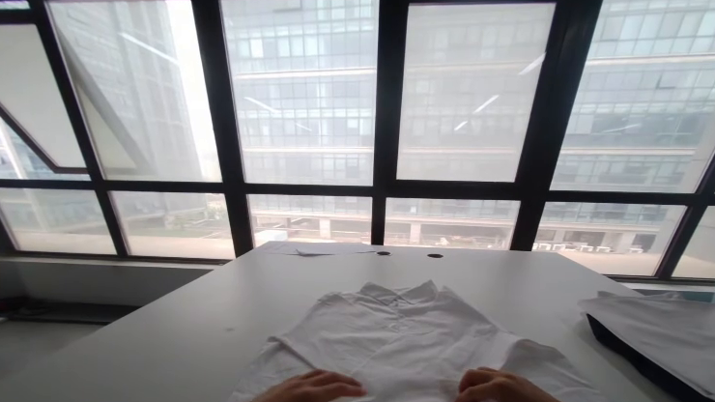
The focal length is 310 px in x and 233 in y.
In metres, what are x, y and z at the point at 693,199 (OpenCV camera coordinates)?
(1.906, -0.009, 1.731)

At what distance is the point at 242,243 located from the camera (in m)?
1.99

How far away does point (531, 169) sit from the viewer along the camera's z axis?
5.339 feet

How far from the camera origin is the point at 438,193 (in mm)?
1791

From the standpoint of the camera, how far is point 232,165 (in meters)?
1.87

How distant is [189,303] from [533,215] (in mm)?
1729

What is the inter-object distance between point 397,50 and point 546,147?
0.93m

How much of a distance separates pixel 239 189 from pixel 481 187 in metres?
1.39

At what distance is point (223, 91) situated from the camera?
1.80 metres

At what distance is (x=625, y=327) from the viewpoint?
0.48 meters

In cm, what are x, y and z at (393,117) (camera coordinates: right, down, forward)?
(17.8, -52.0, 167.1)

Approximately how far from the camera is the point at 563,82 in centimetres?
163.8

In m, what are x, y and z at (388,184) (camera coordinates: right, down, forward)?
(0.165, -0.106, 1.697)

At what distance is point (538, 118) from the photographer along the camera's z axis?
5.325 feet

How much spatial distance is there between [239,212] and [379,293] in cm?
147.7

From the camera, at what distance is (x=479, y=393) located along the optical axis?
0.30 metres
